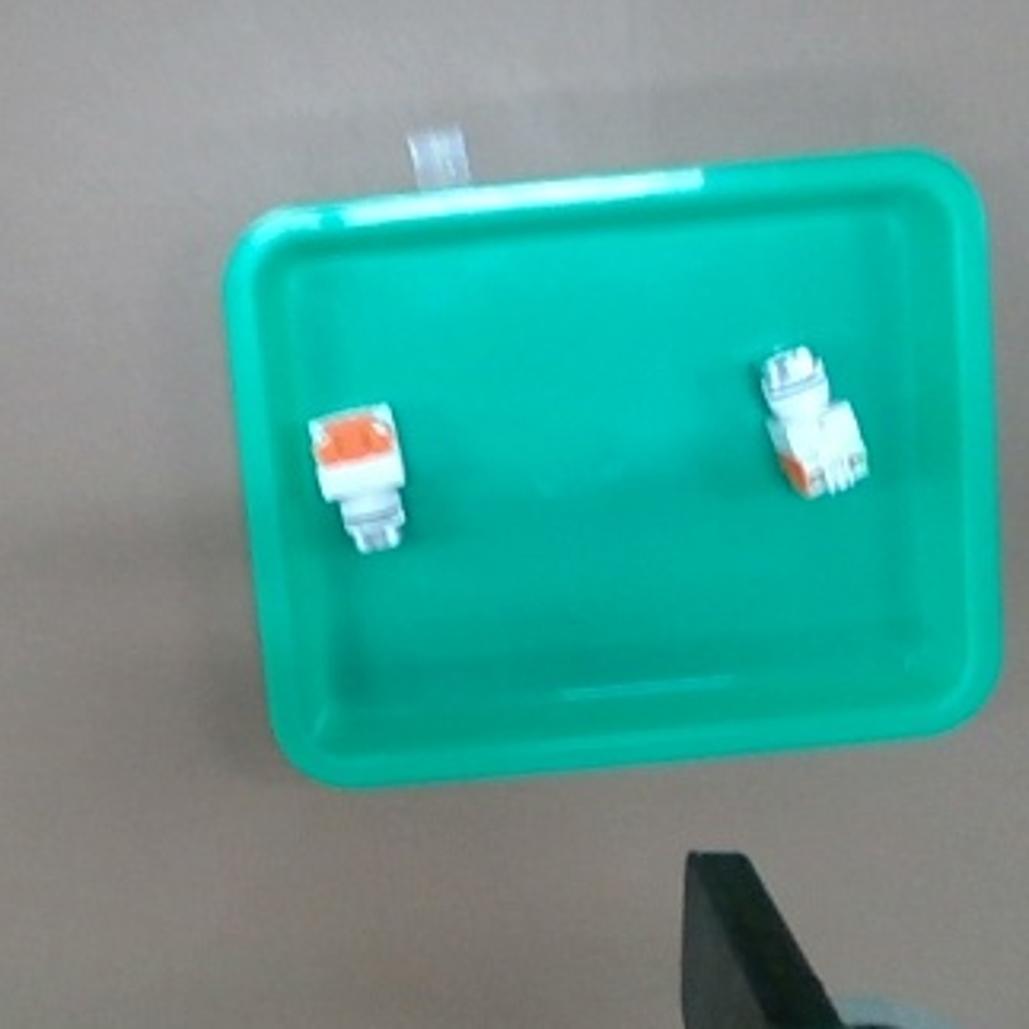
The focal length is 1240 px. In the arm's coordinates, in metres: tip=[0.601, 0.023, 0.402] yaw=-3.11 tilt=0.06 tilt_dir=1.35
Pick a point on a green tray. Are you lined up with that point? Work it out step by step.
Green tray: pixel (606, 590)
Where the gripper would land: (393, 417)
Offset right in the image ~ 0.098 m
Offset up in the image ~ -0.086 m
Image right, in the arm's axes = (cos(yaw), sin(yaw)) = (cos(-3.11), sin(-3.11)) = (-1.000, -0.032)
Image up, in the arm's axes = (-sin(yaw), cos(yaw)) = (0.032, -1.000)
Move = offset right * image right + offset up * image up = 0.098 * (-1.000, -0.032) + (-0.086) * (0.032, -1.000) = (-0.101, 0.083) m
Target = tip + move = (0.601, 0.023) + (-0.101, 0.083) = (0.500, 0.106) m
Distance to move = sqrt((-0.101)**2 + 0.083**2) = 0.131 m
Lined up (within 0.02 m)? 0.131 >= 0.02, so no
